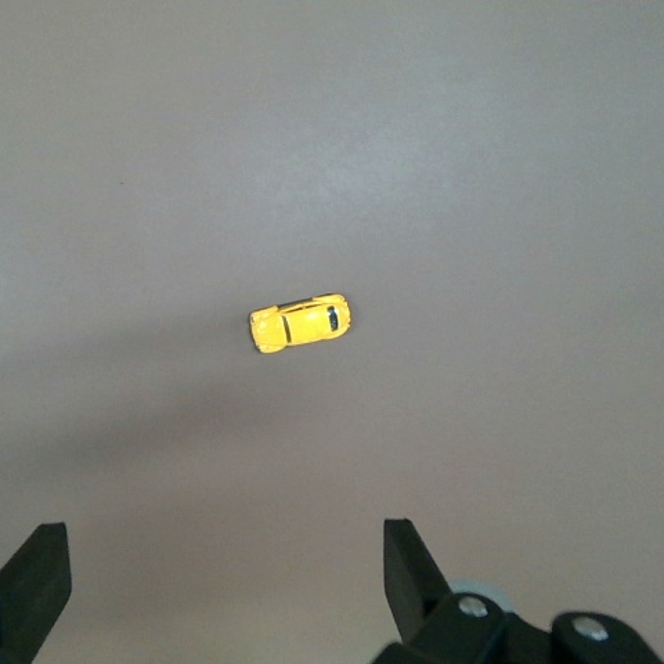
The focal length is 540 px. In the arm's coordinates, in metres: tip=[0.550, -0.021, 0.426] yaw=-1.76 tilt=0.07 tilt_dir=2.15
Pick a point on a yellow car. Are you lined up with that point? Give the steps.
Yellow car: pixel (317, 318)
Where the gripper would land: (267, 328)
Offset right in the picture ≈ 0.052 m
Offset up in the picture ≈ 0.010 m
Picture right, in the arm's axes = (cos(yaw), sin(yaw)) = (cos(-1.76), sin(-1.76)) = (-0.188, -0.982)
Picture up, in the arm's axes = (-sin(yaw), cos(yaw)) = (0.982, -0.188)
Move = offset right · picture right + offset up · picture up = 0.052 · (-0.188, -0.982) + 0.010 · (0.982, -0.188) = (0.000, -0.053) m
Goal = tip + move = (0.550, -0.021) + (0.000, -0.053) = (0.550, -0.074) m
Length of the move = √(0.000² + (-0.053)²) = 0.053 m
Lined up (within 0.02 m)? 0.053 ≥ 0.02, so no
